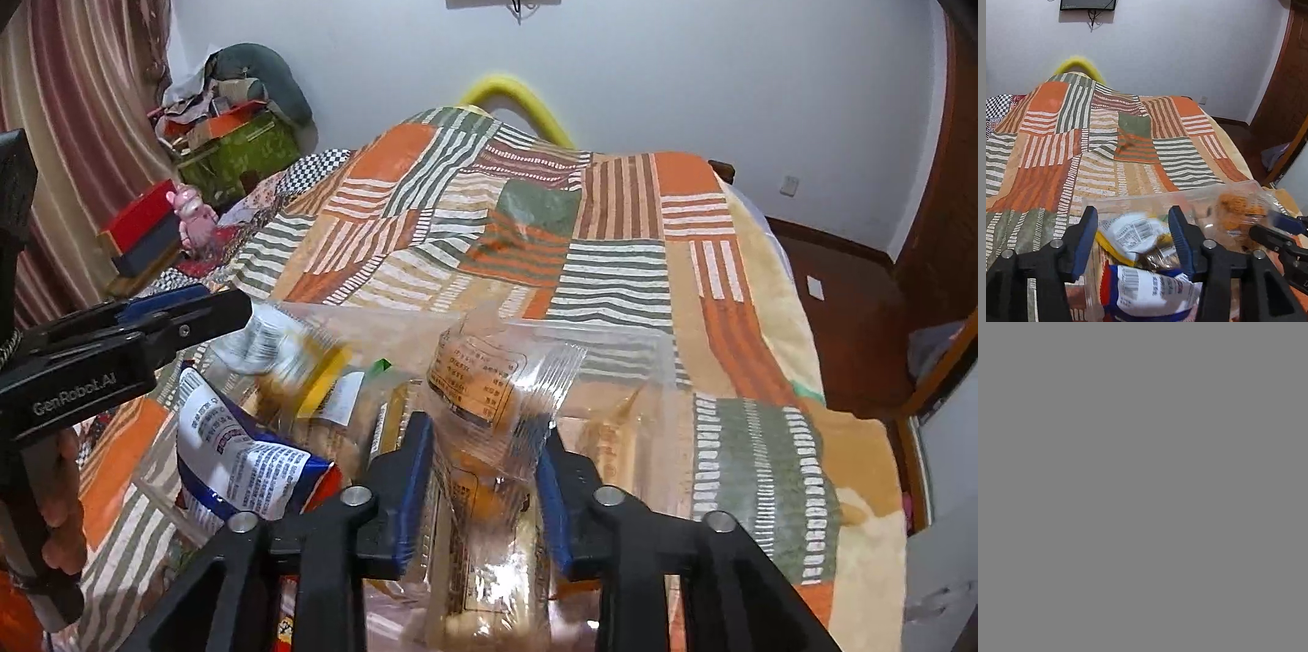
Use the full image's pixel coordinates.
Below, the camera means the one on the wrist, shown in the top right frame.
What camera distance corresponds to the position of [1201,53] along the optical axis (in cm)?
133.3

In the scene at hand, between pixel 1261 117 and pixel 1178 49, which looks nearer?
pixel 1178 49

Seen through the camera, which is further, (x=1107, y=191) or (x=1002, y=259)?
(x=1107, y=191)

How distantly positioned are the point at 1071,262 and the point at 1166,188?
0.30 metres

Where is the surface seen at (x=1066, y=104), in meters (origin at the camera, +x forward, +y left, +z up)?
(0.513, 0.263, 0.191)

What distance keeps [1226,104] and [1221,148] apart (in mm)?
1616

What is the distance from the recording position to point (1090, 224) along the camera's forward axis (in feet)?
0.29

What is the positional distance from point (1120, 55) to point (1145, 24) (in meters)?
0.34

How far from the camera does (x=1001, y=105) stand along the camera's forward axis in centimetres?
59.2

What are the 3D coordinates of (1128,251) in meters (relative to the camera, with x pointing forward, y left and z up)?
(0.139, 0.016, -0.080)

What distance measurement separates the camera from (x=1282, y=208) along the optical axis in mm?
272

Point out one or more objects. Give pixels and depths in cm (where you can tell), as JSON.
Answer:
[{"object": "white-and-yellow packet", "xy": [1131, 233], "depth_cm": 14.8}, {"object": "clear plastic bin", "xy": [1162, 196]}, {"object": "striped patchwork bedspread", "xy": [1076, 152]}, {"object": "white-and-blue bag", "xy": [1150, 295], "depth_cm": 9.9}, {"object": "wooden door", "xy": [1305, 80]}]

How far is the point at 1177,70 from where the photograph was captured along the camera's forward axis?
141.9 cm

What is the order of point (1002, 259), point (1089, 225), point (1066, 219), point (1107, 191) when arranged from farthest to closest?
point (1107, 191)
point (1066, 219)
point (1089, 225)
point (1002, 259)

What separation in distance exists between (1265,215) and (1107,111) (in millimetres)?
480

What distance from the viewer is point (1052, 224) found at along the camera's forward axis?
21.4 cm

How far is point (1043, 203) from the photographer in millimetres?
228

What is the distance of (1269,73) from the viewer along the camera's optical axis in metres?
1.55
